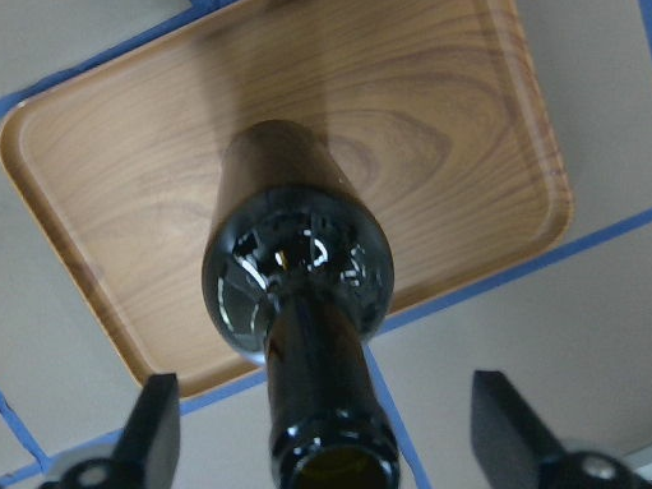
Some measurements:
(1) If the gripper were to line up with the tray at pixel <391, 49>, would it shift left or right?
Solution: right
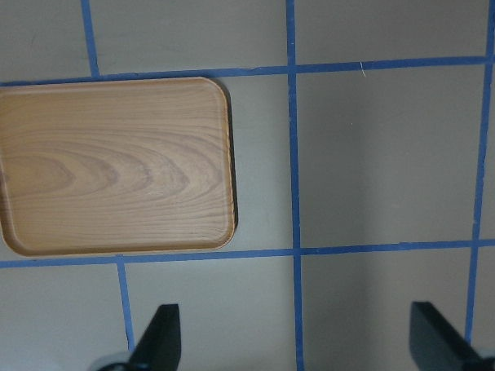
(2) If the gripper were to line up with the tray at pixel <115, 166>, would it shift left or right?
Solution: left
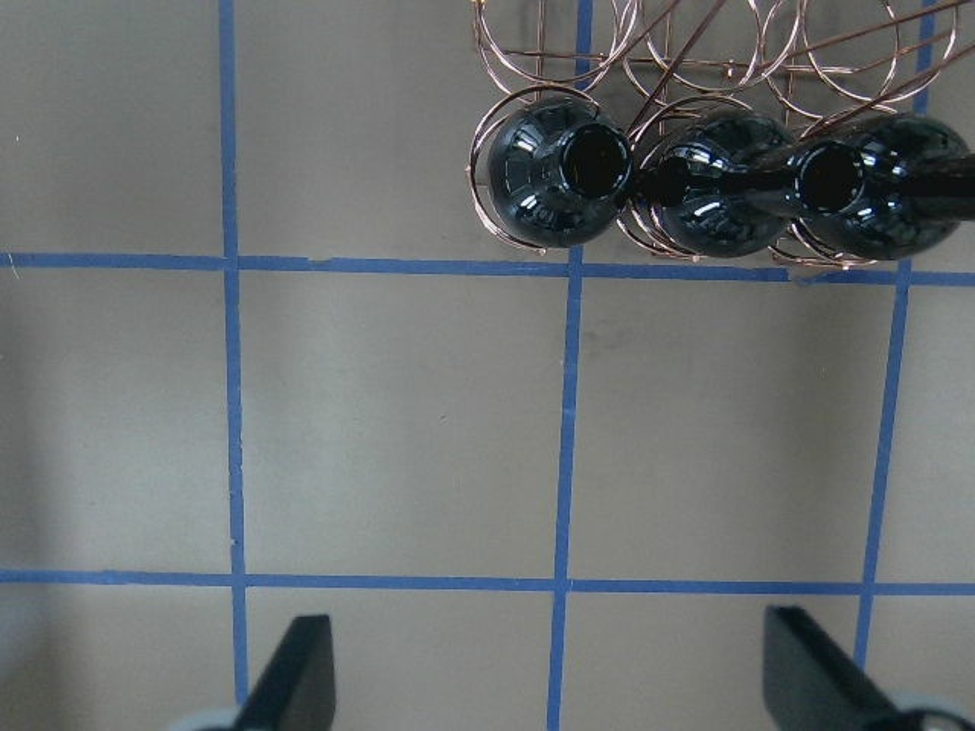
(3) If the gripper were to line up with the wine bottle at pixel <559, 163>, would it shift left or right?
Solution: right
